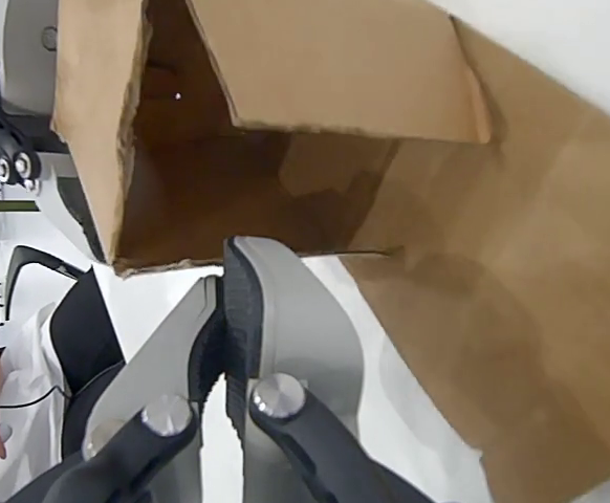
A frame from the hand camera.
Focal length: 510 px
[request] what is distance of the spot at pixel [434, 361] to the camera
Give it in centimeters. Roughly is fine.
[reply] 16
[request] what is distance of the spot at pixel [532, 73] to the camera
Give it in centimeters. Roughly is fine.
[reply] 13
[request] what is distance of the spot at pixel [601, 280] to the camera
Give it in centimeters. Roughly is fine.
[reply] 12
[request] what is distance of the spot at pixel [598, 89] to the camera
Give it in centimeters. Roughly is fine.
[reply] 12
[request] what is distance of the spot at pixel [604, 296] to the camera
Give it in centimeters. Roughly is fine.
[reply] 12
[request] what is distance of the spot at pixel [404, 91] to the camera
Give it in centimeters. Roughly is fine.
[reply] 12
